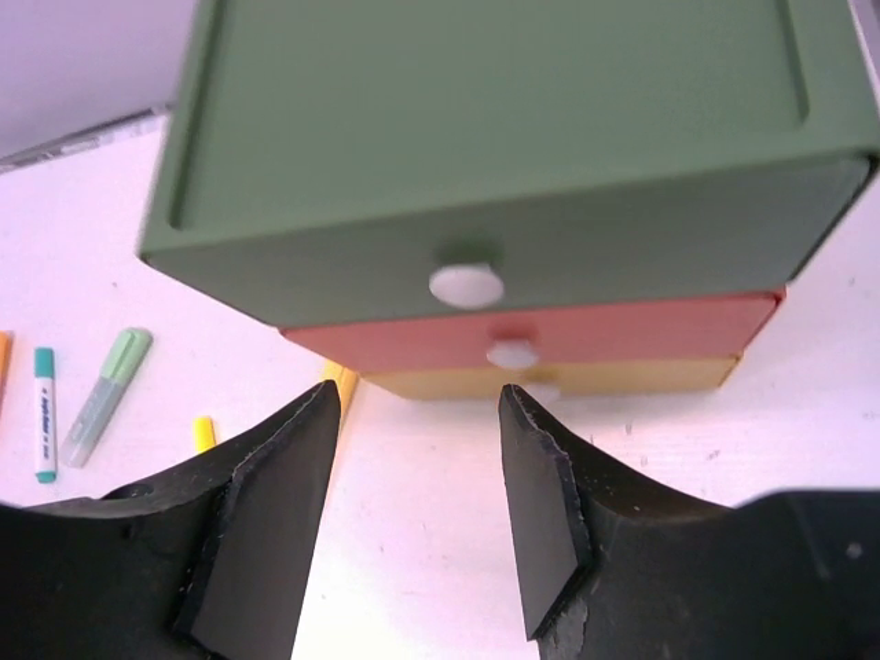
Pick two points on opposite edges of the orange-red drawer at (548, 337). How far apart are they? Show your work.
Actual span ≈ 18.1 cm
Edge pixels: (319, 354), (764, 323)
Apparent span = √((764 − 319)² + (354 − 323)²) = 446 px
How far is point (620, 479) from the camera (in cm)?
8.5
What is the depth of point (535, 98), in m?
0.13
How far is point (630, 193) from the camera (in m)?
0.12
